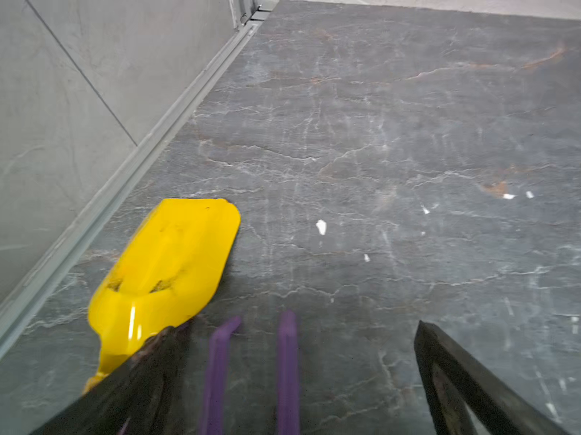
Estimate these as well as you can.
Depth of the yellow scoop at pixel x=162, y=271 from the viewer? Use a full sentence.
The depth of the yellow scoop at pixel x=162, y=271 is 0.128 m.

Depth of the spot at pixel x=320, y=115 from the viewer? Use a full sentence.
The depth of the spot at pixel x=320, y=115 is 0.216 m.

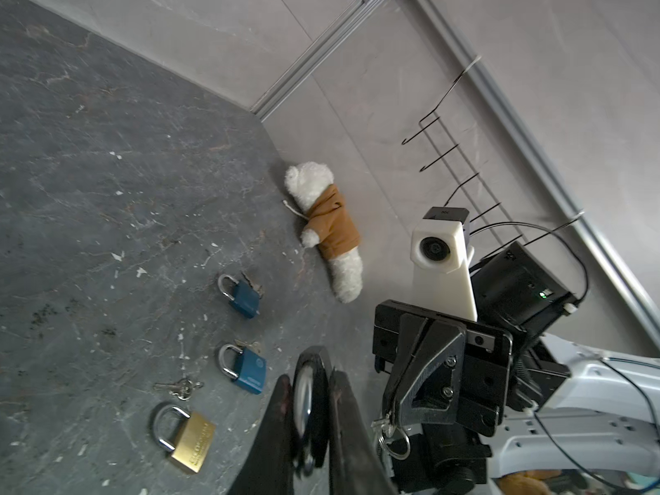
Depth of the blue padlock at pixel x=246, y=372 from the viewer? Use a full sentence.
The depth of the blue padlock at pixel x=246, y=372 is 0.303 m.

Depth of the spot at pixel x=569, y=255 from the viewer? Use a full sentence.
The depth of the spot at pixel x=569, y=255 is 0.609 m.

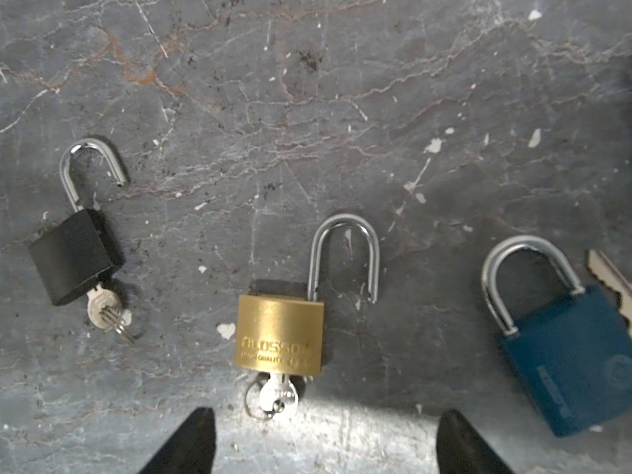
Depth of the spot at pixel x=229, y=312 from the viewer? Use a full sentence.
The depth of the spot at pixel x=229, y=312 is 0.151 m.

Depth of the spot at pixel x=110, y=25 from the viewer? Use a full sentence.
The depth of the spot at pixel x=110, y=25 is 0.165 m.

